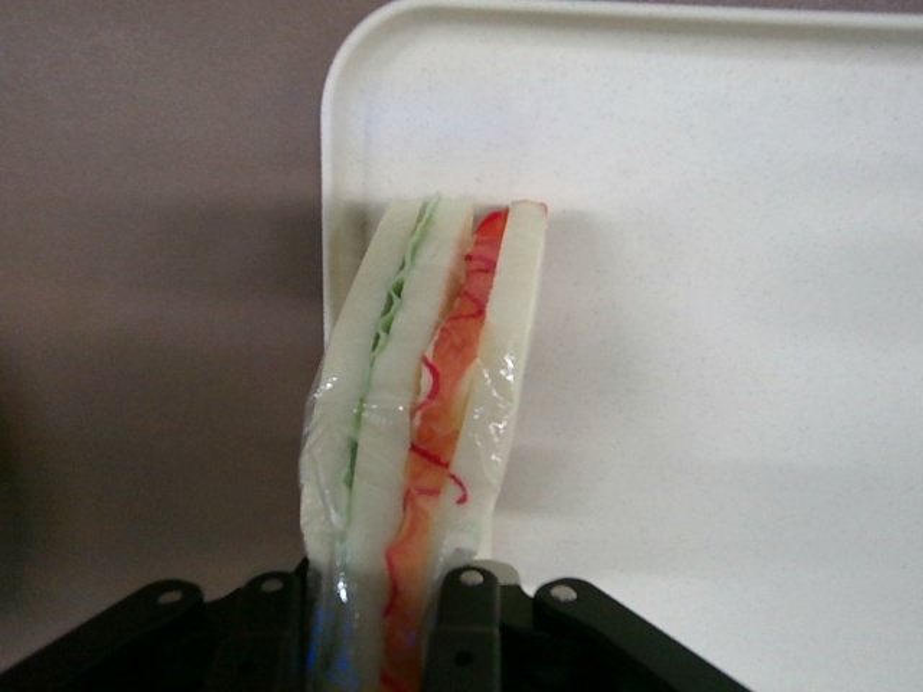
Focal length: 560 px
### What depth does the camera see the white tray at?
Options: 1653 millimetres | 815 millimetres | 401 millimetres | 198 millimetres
198 millimetres

